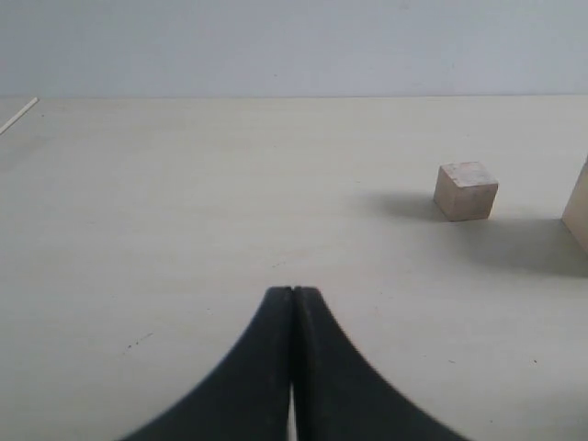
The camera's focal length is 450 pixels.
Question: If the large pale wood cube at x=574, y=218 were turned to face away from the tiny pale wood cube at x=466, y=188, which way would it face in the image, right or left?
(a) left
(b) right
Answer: b

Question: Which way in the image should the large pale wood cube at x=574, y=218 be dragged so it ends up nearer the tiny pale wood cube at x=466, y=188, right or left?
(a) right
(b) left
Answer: b

